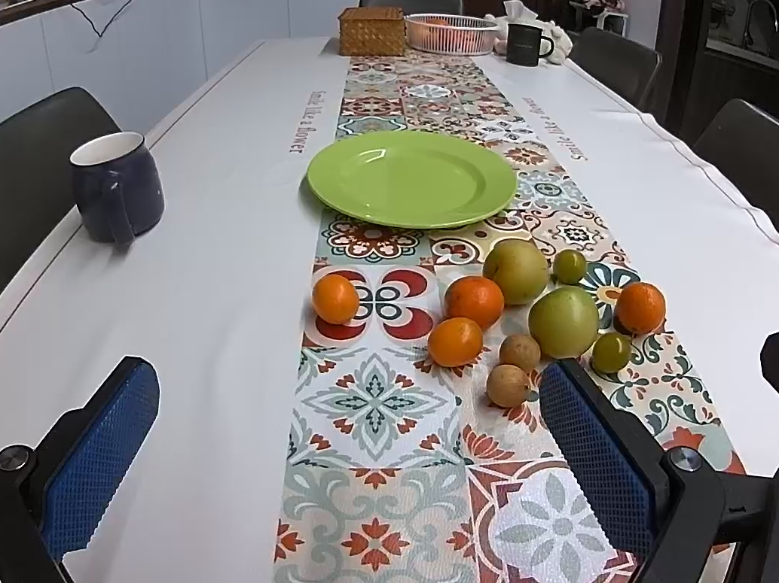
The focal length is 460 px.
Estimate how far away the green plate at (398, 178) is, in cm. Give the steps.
Real span ~ 21.8 cm
Opposite edges: (308, 179), (516, 179)
Span in the image = 516 - 308 = 208 px
Distance = focal length * real span / span in the image = 460 * 21.8 / 208 = 48.2 cm
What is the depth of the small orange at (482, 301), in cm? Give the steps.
Real span ~ 4.1 cm
Opposite edges: (446, 289), (503, 309)
Span in the image = sqrt((503 - 446)**2 + (309 - 289)**2) = 60 px
Distance = focal length * real span / span in the image = 460 * 4.1 / 60 = 31.4 cm
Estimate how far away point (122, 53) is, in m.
1.33
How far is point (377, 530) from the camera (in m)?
0.20
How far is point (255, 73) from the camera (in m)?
0.95
